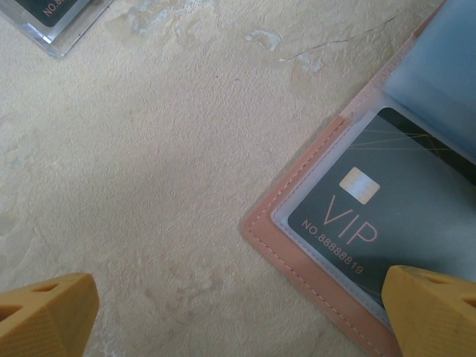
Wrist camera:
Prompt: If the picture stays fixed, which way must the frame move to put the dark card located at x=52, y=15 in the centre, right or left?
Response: Left

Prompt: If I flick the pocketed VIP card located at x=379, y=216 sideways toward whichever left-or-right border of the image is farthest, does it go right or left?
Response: Left

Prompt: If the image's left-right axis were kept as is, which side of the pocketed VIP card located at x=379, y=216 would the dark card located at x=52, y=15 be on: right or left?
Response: Left

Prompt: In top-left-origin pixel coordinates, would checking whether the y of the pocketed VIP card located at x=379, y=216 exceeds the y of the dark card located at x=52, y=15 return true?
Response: Yes

